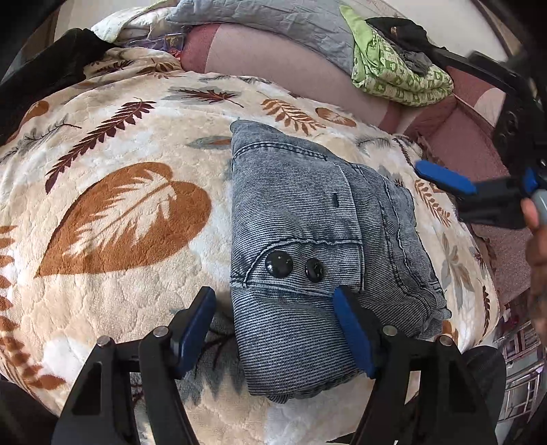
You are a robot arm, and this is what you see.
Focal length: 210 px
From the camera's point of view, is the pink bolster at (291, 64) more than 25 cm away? Yes.
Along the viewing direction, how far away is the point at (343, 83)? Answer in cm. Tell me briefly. It's 50.1 cm away.
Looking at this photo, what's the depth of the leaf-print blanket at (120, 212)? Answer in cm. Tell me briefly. Depth: 13.0 cm.
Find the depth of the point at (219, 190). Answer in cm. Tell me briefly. About 18.1 cm from the camera.
